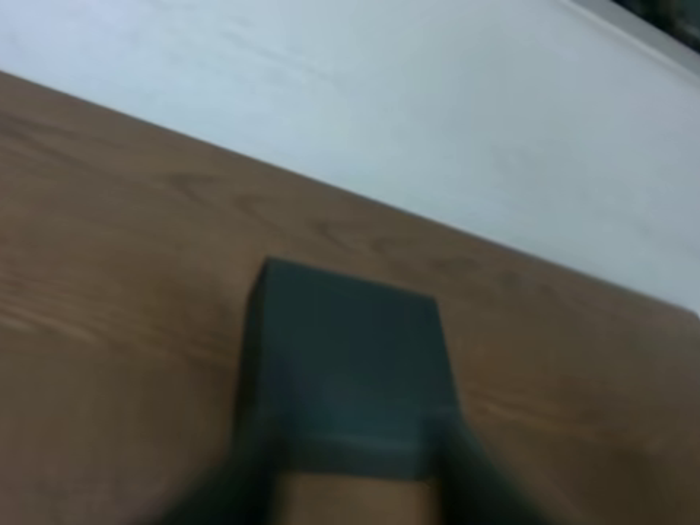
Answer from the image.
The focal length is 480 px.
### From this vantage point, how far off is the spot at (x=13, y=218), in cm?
Approximately 47.7 centimeters.

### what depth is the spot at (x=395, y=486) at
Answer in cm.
Its depth is about 46.8 centimeters.

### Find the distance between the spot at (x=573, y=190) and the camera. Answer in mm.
The spot at (x=573, y=190) sits about 802 millimeters away.

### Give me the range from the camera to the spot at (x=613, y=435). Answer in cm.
Somewhere near 65.0 centimeters.

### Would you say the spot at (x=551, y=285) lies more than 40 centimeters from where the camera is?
Yep

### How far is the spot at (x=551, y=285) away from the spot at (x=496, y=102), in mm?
Around 338 millimeters.

